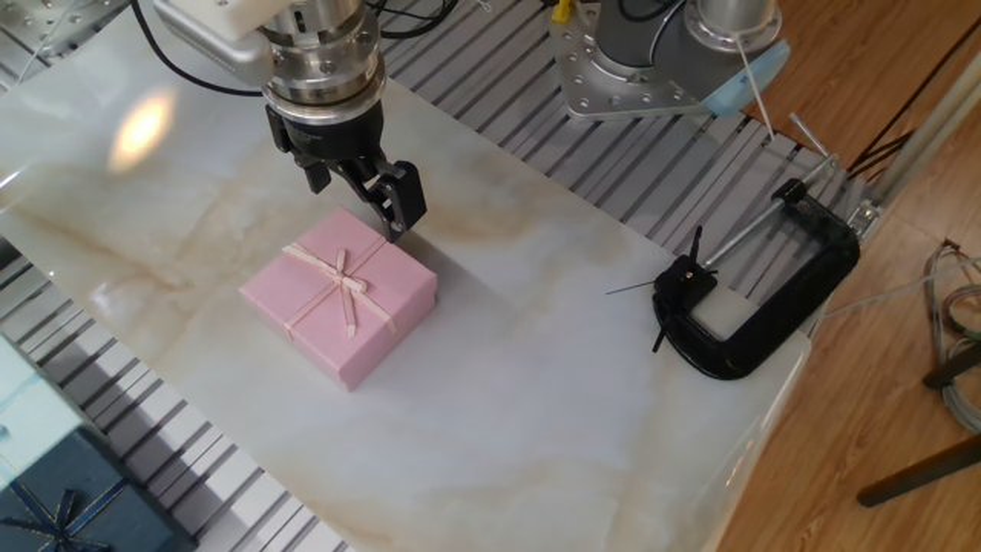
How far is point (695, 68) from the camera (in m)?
0.88
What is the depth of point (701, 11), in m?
0.82
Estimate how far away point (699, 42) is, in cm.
84.1
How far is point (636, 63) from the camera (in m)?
0.98
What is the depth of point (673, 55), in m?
0.90
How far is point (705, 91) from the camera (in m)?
0.89
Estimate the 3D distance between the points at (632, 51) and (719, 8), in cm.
18.3
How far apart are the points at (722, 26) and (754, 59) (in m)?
0.06
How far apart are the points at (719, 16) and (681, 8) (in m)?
0.10
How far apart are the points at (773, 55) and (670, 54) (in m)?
0.12
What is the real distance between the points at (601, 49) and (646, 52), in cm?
8.8
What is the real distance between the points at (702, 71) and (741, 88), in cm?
5.1
